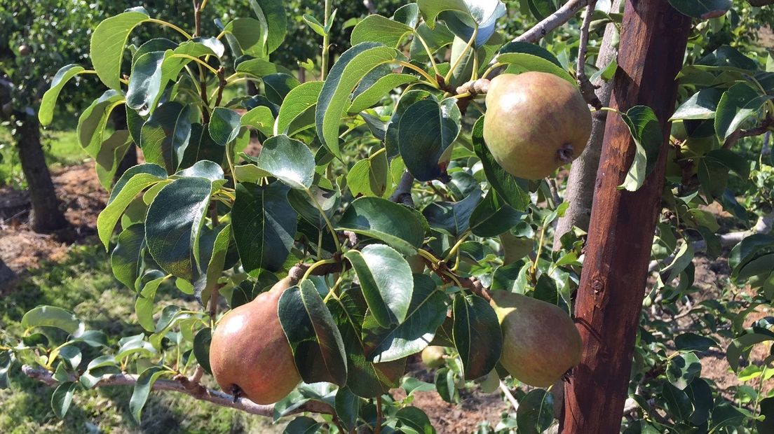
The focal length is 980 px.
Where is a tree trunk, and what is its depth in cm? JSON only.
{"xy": [38, 178], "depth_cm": 256.8}
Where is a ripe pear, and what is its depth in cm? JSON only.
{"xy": [254, 350], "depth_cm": 63.0}
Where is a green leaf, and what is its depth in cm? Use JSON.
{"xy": [345, 87], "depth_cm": 64.2}
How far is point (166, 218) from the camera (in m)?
0.642
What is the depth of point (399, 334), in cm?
64.4
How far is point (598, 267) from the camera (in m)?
0.734
